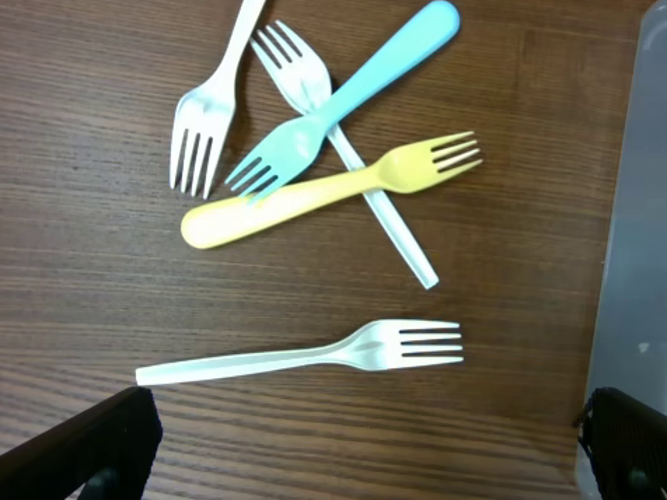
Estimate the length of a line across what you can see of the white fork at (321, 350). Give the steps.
True span ≈ 16.9 cm
Edges: (138, 369), (460, 337)
Span in pixels = √((460 - 138)² + (369 - 337)²) = 324 px
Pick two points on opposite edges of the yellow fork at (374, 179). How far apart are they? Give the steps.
True span ≈ 16.3 cm
Edges: (184, 235), (477, 149)
Span in pixels = √((477 - 184)² + (235 - 149)²) = 305 px
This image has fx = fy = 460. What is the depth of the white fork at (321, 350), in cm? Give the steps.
Depth = focal length × true span / span in pixels = 460 × 16.9 / 324 = 24.0 cm
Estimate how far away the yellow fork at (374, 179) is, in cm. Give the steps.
Depth = focal length × true span / span in pixels = 460 × 16.3 / 305 = 24.6 cm
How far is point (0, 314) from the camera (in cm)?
22.7
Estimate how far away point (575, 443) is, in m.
0.25
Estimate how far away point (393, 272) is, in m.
0.25
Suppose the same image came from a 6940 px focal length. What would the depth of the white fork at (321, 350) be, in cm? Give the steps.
Depth = focal length × true span / span in pixels = 6940 × 16.9 / 324 = 362.0 cm
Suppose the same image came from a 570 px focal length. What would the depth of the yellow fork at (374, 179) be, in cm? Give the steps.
Depth = focal length × true span / span in pixels = 570 × 16.3 / 305 = 30.5 cm
